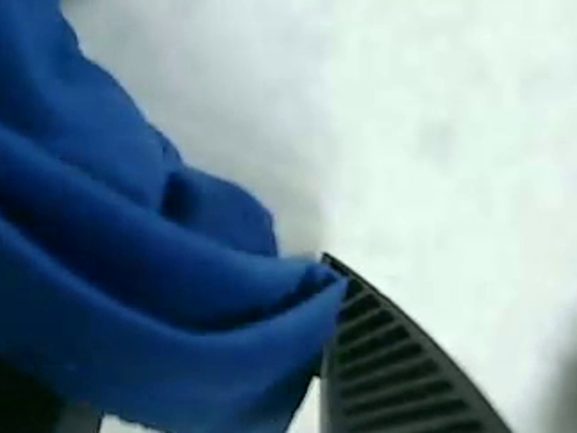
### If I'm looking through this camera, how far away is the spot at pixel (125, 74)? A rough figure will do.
~111mm.

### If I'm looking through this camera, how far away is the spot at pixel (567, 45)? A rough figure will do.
~123mm.

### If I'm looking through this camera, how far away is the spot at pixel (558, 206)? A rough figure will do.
~129mm.

